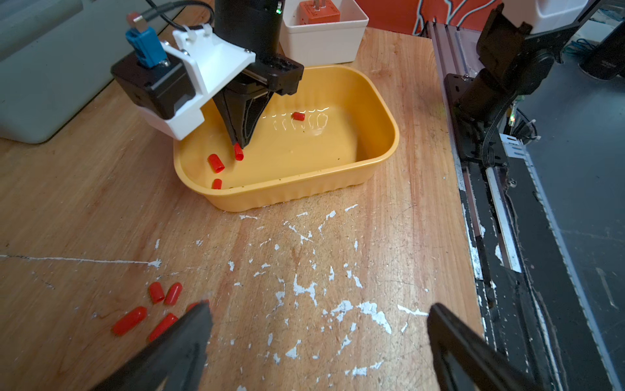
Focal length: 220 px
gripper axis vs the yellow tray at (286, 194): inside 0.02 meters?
nope

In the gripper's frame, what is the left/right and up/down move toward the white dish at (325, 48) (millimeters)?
Move 17 millimeters to the right and 121 millimeters up.

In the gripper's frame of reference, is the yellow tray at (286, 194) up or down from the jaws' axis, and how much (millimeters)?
Move the gripper 30 millimeters down.

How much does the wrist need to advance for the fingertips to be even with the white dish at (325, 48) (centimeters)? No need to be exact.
The white dish at (325, 48) is 39 centimeters ahead.

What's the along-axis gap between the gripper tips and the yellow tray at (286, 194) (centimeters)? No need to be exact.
I'd say 16 centimeters.

